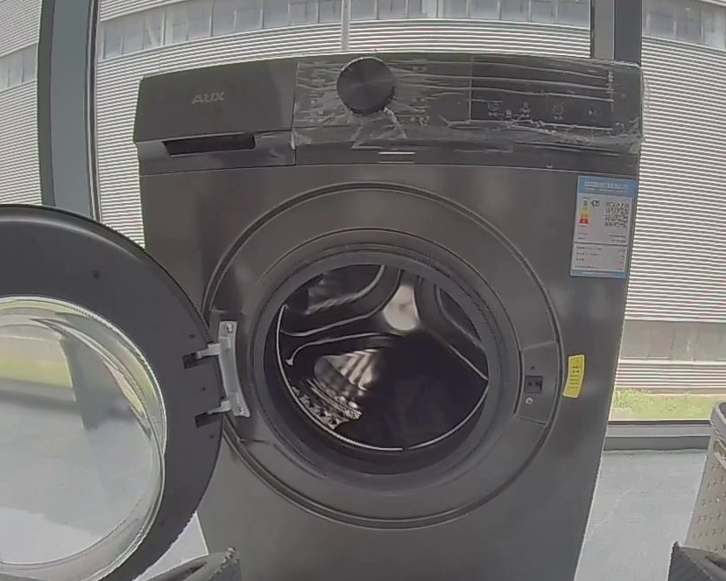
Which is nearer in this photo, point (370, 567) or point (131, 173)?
point (370, 567)

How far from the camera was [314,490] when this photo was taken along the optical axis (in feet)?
1.986

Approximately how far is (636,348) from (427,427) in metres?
0.806

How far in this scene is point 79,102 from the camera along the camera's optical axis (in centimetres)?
122.3

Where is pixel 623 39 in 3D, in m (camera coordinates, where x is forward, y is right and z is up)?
(0.818, 0.537, 0.561)

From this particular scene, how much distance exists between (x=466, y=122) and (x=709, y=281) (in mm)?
988

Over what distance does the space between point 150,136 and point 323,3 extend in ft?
2.628

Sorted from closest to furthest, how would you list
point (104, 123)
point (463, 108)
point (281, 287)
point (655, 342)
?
point (463, 108), point (281, 287), point (655, 342), point (104, 123)

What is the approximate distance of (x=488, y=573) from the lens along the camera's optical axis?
1.901 ft

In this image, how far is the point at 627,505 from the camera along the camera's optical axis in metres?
0.873

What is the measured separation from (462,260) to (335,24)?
892mm

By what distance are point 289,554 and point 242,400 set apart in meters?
0.268

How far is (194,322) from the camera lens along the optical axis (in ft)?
1.703

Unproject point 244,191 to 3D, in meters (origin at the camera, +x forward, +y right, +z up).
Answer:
(0.519, -0.136, 0.113)

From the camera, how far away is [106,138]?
1298 mm

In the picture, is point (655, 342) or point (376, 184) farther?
point (655, 342)

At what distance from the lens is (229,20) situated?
45.01 inches

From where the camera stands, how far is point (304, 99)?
1.566 ft

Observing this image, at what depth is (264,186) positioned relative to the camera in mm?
512

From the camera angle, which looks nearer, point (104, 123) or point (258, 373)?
point (258, 373)

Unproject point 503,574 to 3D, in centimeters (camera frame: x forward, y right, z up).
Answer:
(57.5, 19.7, -42.2)

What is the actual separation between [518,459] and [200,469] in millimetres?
403

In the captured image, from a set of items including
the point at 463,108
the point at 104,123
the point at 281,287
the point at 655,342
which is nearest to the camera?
the point at 463,108
